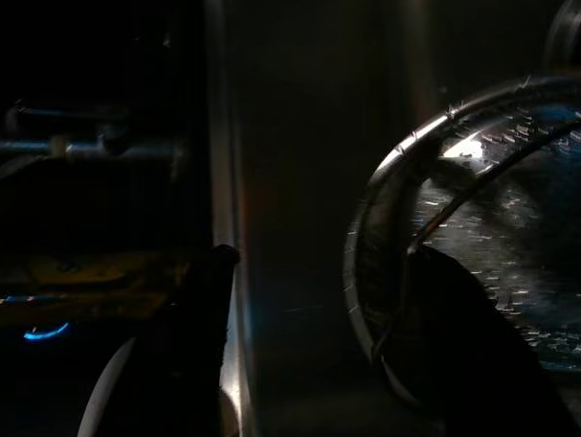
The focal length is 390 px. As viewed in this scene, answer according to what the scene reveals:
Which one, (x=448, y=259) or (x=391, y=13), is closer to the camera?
(x=448, y=259)

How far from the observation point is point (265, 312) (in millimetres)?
289

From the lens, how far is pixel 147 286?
1.067 feet

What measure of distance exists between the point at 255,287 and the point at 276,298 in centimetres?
1.8

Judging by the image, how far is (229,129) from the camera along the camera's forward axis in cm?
31.3

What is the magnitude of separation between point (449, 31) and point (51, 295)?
0.384 metres

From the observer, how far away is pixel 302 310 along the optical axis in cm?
29.5

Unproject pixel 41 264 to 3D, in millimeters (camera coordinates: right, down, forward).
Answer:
(-191, 36, 301)

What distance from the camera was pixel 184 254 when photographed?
1.119ft

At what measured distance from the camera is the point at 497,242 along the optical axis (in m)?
0.167

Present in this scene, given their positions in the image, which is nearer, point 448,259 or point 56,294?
point 448,259

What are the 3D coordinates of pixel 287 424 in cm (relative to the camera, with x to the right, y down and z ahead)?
(-0.2, 13.8, 26.3)

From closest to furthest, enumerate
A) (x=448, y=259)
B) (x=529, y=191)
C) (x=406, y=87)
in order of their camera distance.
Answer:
(x=448, y=259)
(x=529, y=191)
(x=406, y=87)

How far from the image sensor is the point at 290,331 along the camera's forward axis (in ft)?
0.951

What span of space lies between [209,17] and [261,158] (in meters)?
0.130

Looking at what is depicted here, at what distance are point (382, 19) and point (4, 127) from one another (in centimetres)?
34.5

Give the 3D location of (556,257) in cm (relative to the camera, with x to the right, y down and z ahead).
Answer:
(11.6, 1.7, 16.8)

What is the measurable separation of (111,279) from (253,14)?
24.9 centimetres

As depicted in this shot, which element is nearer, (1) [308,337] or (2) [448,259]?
(2) [448,259]

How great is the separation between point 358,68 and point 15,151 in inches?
11.98

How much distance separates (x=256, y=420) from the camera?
26.4 centimetres

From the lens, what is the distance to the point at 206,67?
33.0 cm

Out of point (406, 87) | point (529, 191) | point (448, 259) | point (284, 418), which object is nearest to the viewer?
point (448, 259)
